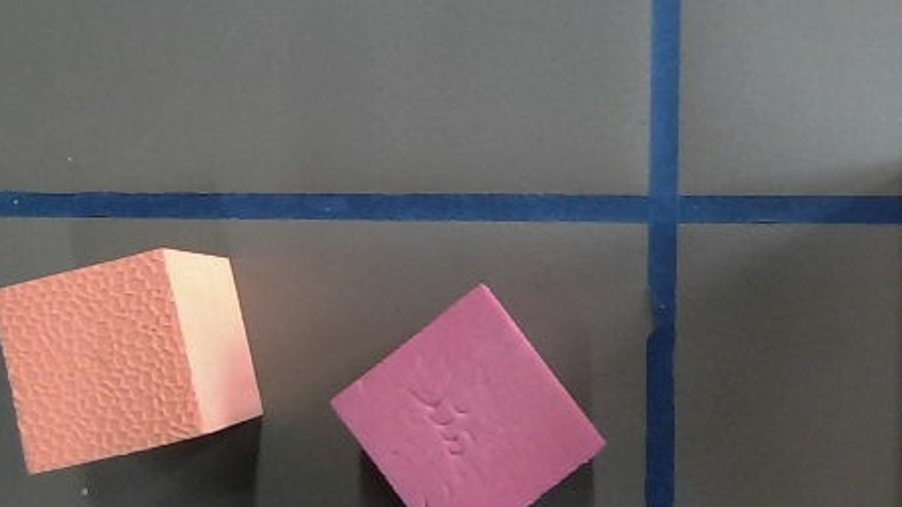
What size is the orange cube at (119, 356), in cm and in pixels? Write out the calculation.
Physical size ≈ 8.0 cm
Edge pixels: (10, 381), (243, 329)
Size in the image = sqrt((243 - 10)^2 + (381 - 329)^2) = 239 px
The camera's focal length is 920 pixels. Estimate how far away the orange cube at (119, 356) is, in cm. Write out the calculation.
Distance = focal length * physical size / size in the image = 920 * 8.0 / 239 = 30.8 cm
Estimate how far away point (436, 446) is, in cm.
27.9
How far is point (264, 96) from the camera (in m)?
0.347
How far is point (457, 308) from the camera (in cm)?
28.0
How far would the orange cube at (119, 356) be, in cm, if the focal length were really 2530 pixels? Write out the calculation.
Distance = focal length * physical size / size in the image = 2530 * 8.0 / 239 = 84.7 cm
